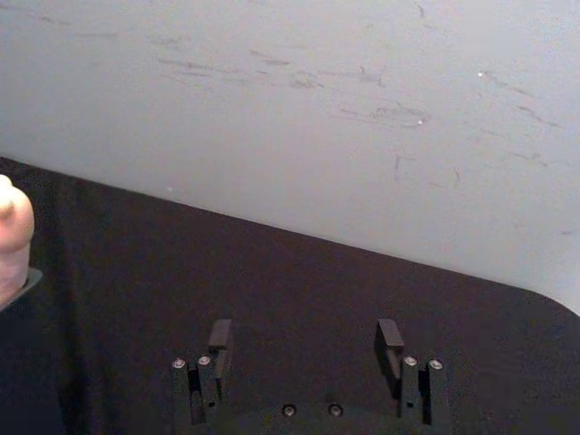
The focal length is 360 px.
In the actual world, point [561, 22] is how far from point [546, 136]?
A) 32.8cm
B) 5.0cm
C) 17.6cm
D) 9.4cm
D) 9.4cm
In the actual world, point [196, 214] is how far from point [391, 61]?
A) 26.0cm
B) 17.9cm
A) 26.0cm
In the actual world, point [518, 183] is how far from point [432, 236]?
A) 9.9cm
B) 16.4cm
A) 9.9cm
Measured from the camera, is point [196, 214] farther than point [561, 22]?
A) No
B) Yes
B) Yes
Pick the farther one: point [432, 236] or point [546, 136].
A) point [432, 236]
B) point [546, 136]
A) point [432, 236]
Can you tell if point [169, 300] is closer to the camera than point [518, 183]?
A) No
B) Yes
B) Yes
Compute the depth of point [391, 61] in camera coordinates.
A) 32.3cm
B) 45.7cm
A) 32.3cm
